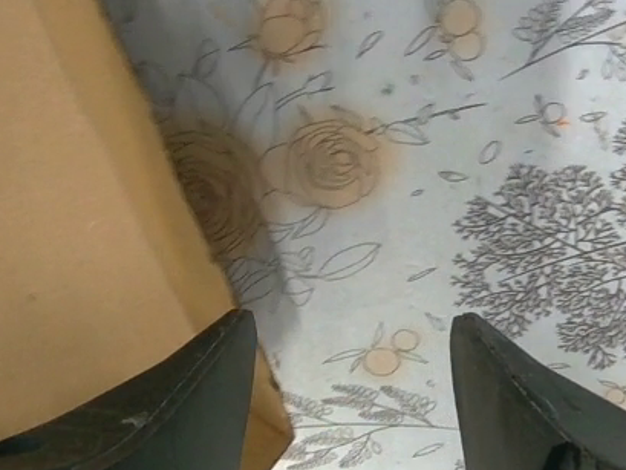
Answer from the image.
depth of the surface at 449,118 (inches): 7
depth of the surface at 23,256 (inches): 8
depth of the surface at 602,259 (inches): 8
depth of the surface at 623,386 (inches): 8
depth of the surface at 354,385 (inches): 9
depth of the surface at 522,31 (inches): 7
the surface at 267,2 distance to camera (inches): 7
